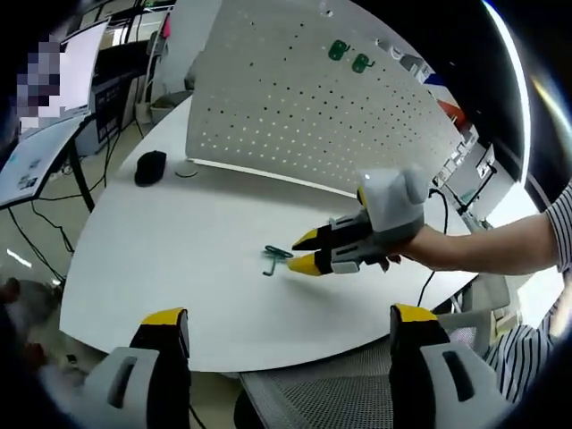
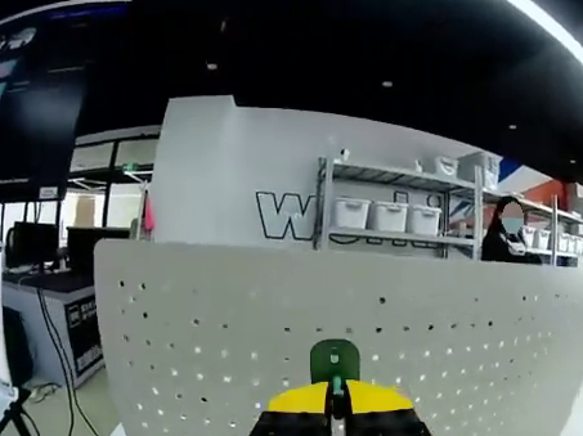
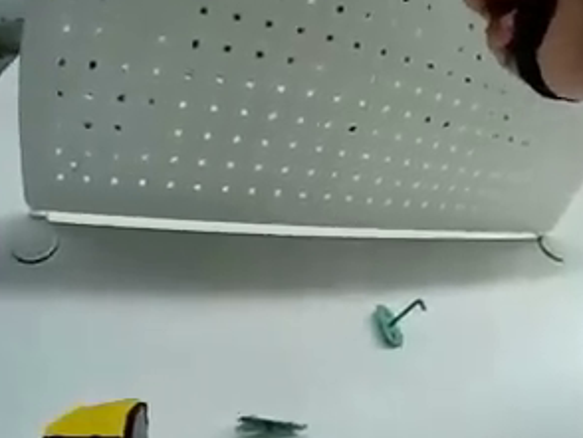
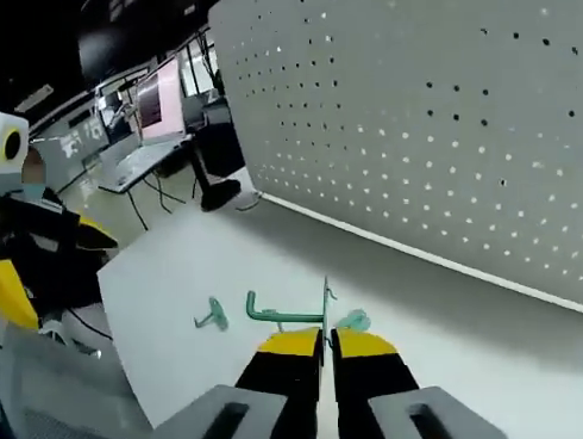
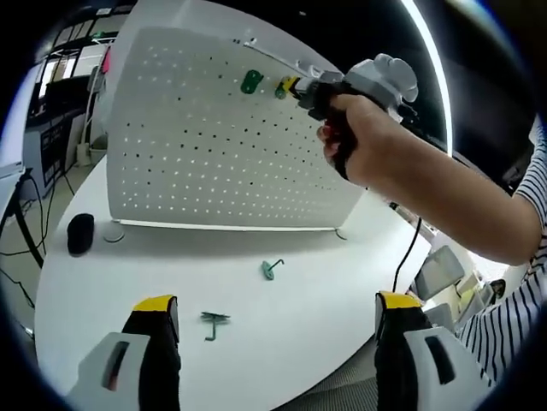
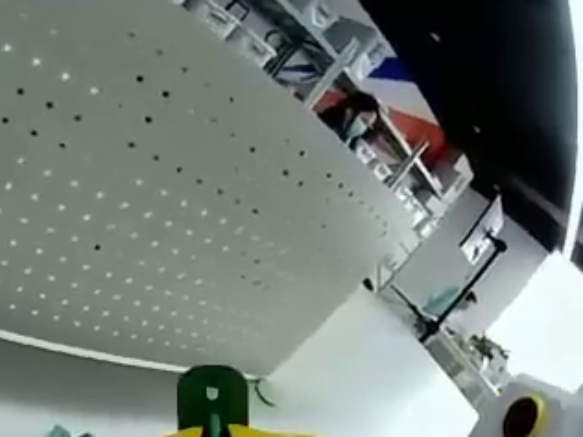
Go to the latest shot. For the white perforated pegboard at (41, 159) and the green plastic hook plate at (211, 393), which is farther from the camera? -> Between the white perforated pegboard at (41, 159) and the green plastic hook plate at (211, 393), the greater distance from the camera belongs to the white perforated pegboard.
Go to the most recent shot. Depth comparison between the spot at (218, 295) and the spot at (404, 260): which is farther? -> When the spot at (218, 295) and the spot at (404, 260) are compared by camera distance, the farther is the spot at (404, 260).
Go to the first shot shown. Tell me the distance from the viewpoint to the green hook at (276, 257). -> Relative to the camera, the green hook at (276, 257) sits at a depth of 29.6 centimeters.
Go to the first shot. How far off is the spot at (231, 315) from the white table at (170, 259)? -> Measured point to point, the white table at (170, 259) and the spot at (231, 315) are 11.3 centimeters apart.
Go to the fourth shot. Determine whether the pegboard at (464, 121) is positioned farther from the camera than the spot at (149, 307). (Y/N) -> N
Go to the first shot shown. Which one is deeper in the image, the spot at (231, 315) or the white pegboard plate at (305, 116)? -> Between the white pegboard plate at (305, 116) and the spot at (231, 315), the more distant from the lens is the white pegboard plate at (305, 116).
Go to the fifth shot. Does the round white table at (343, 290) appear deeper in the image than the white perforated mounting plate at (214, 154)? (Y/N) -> Y
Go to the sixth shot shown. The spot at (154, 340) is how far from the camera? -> Seen from the camera, the spot at (154, 340) lies at a depth of 44.1 centimeters.
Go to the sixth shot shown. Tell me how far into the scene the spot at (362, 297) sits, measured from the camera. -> Relative to the camera, the spot at (362, 297) sits at a depth of 182.7 centimeters.
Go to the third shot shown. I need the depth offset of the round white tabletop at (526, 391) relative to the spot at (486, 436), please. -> The depth gap between the spot at (486, 436) and the farther round white tabletop at (526, 391) is 4.7 centimeters.
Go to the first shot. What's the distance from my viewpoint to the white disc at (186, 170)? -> As far as I can tell, the white disc at (186, 170) is 34.3 centimeters from the camera.
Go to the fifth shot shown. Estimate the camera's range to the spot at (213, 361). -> The spot at (213, 361) has a depth from the camera of 17.1 centimeters.
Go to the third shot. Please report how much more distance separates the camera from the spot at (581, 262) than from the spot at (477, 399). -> Along the viewing axis, the spot at (581, 262) lies beyond the spot at (477, 399) by 25.1 centimeters.
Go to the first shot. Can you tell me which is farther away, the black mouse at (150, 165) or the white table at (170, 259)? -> Of the black mouse at (150, 165) and the white table at (170, 259), the camera is farther from the black mouse.
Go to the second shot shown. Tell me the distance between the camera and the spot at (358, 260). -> The camera is separated from the spot at (358, 260) by 21.2 centimeters.
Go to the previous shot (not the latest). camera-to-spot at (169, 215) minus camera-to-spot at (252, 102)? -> The depth offset of the spot at (169, 215) relative to the spot at (252, 102) is 6.0 centimeters.
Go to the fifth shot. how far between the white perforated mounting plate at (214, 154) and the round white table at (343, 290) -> Measured in 3D, the distance from the white perforated mounting plate at (214, 154) to the round white table at (343, 290) is 41.5 centimeters.
